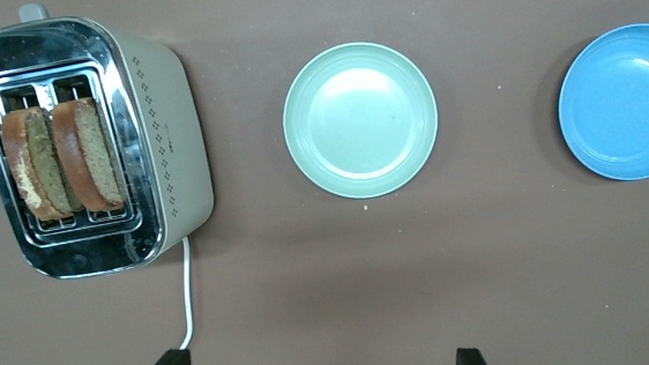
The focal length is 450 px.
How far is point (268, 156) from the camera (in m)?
0.609
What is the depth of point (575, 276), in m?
0.636
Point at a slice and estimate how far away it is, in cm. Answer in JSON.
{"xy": [76, 125], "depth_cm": 38.2}
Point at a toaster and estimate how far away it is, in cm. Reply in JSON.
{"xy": [45, 61], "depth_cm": 41.0}
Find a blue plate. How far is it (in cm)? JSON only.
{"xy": [639, 91], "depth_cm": 58.2}
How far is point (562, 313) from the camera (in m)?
0.646
